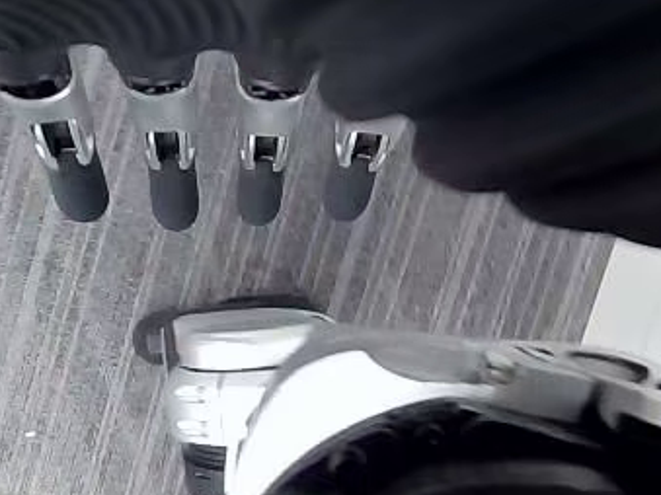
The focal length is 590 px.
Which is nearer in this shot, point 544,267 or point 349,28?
point 349,28

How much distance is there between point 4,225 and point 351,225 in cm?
32.3

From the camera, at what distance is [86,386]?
53.9cm

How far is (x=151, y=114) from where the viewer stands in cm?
14.7

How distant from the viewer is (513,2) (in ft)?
0.189

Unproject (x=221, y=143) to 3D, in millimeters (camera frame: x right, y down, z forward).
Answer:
(-104, -98, 556)

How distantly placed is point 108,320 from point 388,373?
464mm

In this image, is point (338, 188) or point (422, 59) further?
point (338, 188)

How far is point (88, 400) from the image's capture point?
540 millimetres

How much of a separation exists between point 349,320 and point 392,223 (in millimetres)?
105

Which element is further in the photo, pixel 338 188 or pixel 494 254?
pixel 494 254

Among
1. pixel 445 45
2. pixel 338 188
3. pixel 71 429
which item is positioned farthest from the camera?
pixel 71 429

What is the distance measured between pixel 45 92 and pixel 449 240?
1.671 feet

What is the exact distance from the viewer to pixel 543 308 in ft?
2.019

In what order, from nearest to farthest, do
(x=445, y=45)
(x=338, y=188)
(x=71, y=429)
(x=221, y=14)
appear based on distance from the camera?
(x=445, y=45) → (x=221, y=14) → (x=338, y=188) → (x=71, y=429)

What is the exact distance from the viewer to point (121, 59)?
10.1cm

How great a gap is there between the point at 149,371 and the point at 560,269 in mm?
423

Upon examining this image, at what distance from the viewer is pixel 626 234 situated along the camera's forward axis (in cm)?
8.1

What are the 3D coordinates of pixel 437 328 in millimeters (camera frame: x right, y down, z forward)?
(107, 82, 597)

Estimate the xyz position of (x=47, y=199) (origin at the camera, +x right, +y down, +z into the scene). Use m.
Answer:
(-0.260, -0.044, 0.529)

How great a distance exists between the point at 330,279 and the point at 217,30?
49.0 centimetres

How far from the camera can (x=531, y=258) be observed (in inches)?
24.04

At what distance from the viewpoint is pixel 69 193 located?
0.543ft
